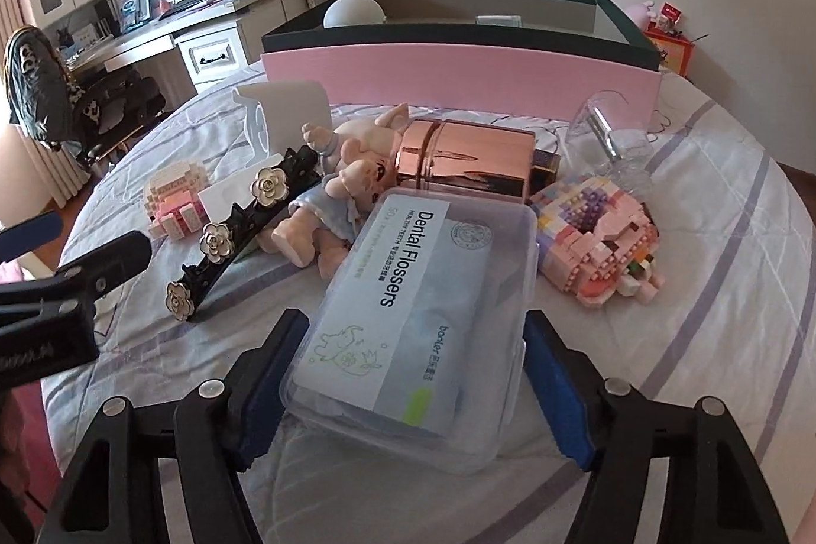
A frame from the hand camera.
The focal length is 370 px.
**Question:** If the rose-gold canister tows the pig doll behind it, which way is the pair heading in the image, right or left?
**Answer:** right

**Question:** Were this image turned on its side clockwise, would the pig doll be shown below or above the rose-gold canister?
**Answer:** above

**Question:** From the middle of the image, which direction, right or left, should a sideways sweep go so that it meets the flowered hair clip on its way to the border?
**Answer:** left

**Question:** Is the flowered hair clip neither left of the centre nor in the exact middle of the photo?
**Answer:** no

